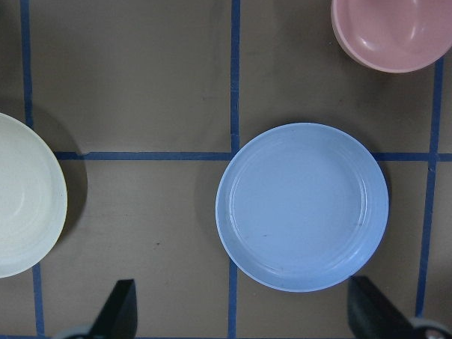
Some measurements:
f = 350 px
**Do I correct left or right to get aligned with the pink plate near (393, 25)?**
right

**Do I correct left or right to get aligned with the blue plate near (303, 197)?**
right

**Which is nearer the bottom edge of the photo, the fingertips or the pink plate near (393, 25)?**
the fingertips

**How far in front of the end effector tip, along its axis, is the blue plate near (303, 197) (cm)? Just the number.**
26.0

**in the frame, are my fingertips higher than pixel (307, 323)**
yes

